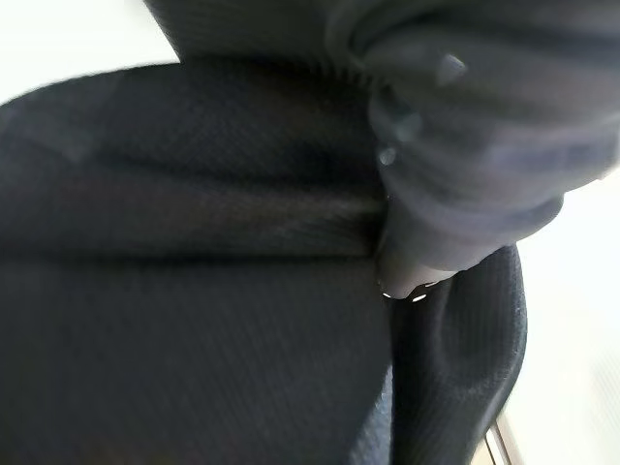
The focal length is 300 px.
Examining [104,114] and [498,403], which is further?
[498,403]

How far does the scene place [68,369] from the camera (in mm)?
55

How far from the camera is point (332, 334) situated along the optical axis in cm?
7.4

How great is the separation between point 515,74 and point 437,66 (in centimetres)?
1.1

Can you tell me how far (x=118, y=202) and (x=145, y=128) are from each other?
0.02m

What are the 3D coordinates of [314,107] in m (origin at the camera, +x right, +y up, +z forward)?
(-0.001, 0.033, 0.071)

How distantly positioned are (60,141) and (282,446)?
7.7 cm

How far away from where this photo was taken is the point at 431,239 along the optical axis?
0.232 feet

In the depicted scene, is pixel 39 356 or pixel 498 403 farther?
pixel 498 403

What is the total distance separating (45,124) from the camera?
0.199 feet

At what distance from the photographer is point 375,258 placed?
8.3cm

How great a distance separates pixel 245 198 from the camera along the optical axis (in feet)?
0.21

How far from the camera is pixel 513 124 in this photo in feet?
0.17

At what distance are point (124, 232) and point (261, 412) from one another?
4.6 centimetres

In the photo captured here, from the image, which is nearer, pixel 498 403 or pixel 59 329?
pixel 59 329

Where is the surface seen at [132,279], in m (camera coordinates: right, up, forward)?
(-0.038, -0.006, 0.062)

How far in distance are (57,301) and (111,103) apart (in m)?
0.04

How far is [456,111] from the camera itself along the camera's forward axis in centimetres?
5.3

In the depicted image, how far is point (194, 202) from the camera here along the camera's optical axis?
0.205ft

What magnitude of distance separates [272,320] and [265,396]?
0.02m

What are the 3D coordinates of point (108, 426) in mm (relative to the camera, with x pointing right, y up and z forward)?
(-37, -31, 53)
